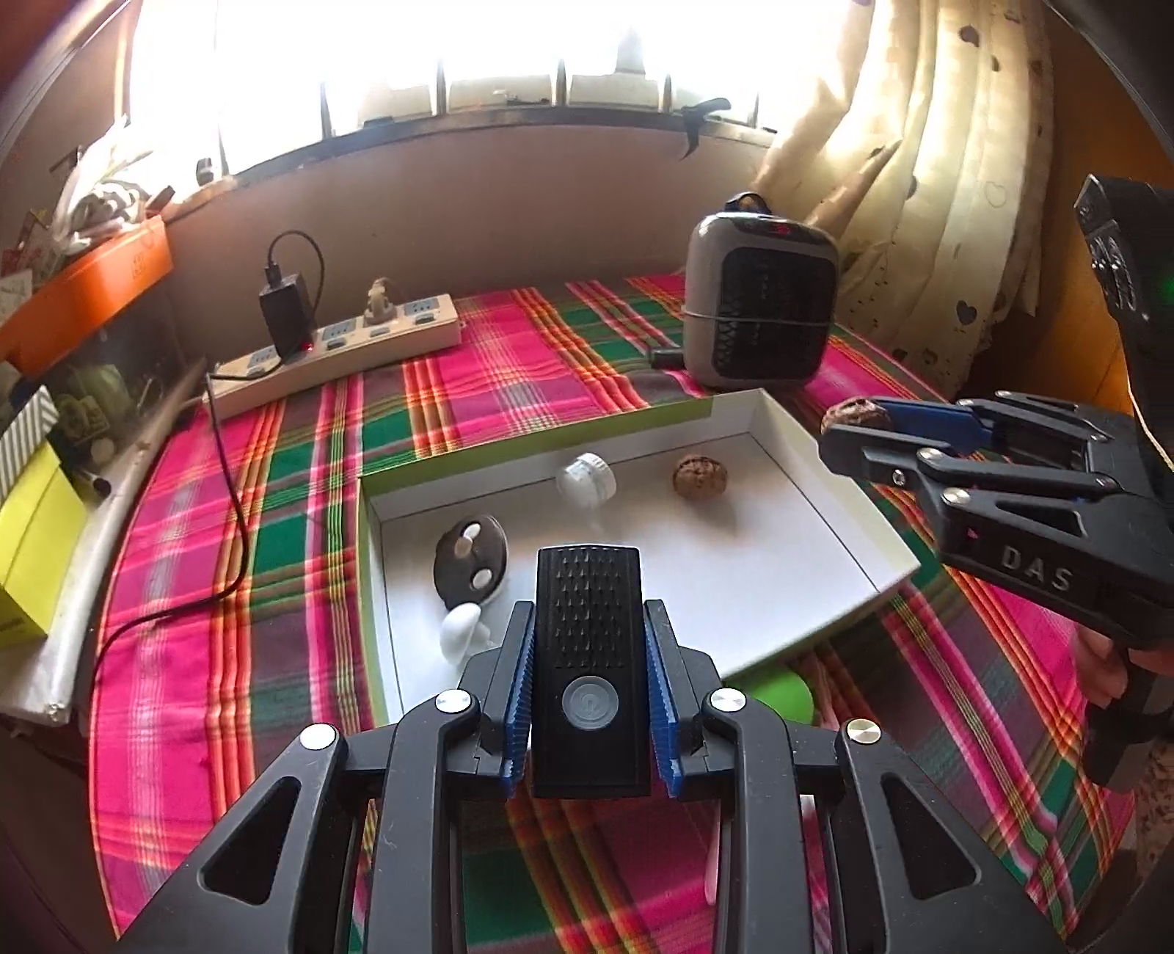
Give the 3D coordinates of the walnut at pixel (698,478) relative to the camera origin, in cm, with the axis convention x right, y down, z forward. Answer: 5.7, -1.0, 22.5
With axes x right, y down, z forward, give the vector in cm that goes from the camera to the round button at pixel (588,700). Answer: 0.1, 4.5, 9.4
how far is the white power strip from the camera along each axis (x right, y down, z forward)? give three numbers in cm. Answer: -13.6, -14.6, 34.6
